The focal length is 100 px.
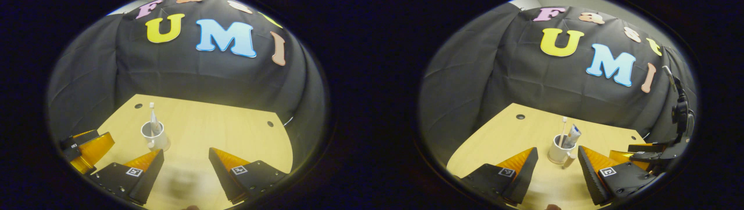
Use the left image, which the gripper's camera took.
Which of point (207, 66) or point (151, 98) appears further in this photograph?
point (151, 98)

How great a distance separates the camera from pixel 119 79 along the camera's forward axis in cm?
66.0

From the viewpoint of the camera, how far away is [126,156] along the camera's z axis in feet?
0.854

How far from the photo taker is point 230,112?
52.1 centimetres

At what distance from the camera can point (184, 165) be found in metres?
0.263

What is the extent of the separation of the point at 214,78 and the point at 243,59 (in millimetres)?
237

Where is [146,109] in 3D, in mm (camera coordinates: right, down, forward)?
(-239, 15, 523)

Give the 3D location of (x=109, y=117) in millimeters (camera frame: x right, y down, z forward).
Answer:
(-474, 69, 431)

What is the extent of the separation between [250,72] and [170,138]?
23.42 inches

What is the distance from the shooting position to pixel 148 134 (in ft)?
0.937

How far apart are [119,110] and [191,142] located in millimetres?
494

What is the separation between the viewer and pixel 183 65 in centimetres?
54.7

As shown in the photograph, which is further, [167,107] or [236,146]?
[167,107]

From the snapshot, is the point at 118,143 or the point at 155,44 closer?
the point at 118,143

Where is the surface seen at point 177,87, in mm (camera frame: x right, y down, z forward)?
(-66, -162, 648)

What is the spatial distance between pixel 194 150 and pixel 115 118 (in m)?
0.471

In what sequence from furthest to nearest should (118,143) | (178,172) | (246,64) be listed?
(246,64) → (118,143) → (178,172)

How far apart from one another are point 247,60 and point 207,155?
59.2 cm

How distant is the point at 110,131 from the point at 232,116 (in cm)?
67.2

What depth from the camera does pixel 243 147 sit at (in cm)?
31.2

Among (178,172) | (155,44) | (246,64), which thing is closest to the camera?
(178,172)

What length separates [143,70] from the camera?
630mm

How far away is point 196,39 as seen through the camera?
424 mm
